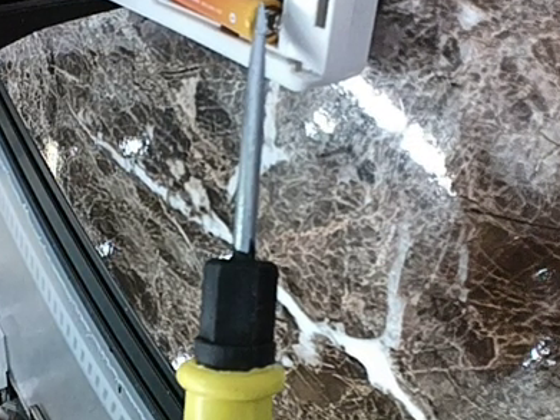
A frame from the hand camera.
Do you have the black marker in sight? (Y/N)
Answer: N
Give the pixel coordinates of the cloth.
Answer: I don't see any cloth in this image.
